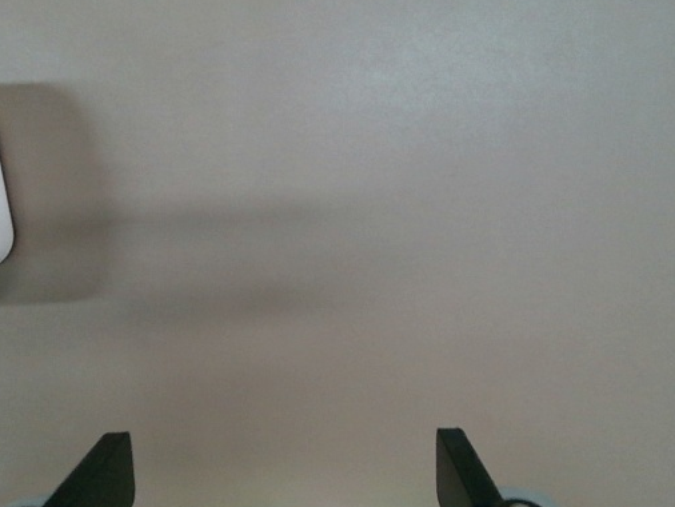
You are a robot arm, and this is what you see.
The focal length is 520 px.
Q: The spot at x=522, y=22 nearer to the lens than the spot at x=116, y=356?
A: Yes.
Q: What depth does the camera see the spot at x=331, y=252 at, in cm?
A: 59.6
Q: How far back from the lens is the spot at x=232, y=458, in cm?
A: 66.4
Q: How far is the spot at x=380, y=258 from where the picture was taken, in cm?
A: 59.6
